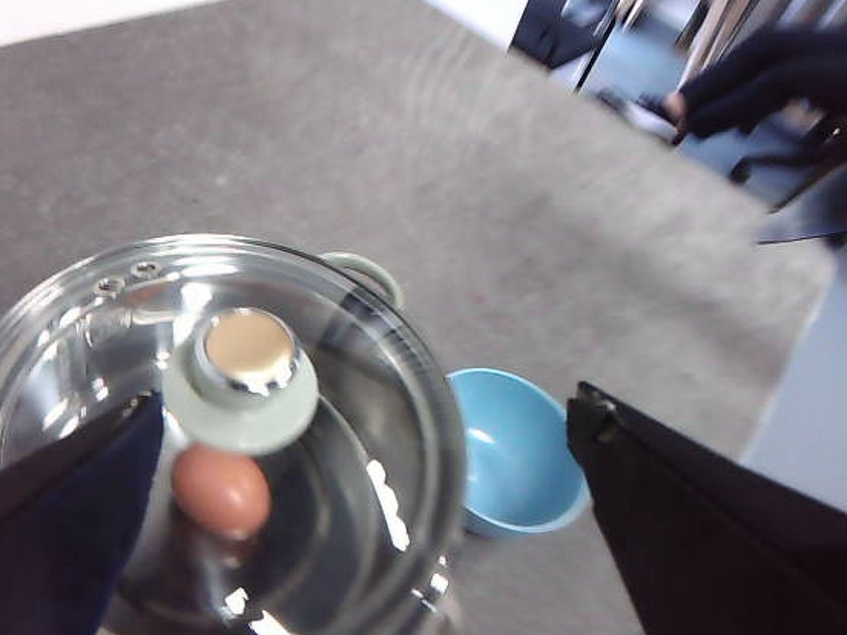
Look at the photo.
For pointing at the egg at (223,494), the required shift in the wrist image is down.
Along the tool axis, the egg at (223,494) sits beyond the tool tip by 19.2 cm.
The side of the gripper that the egg at (223,494) is on is the left.
Straight-line range from the fingertips to the knob at (246,373): 17.7 cm.
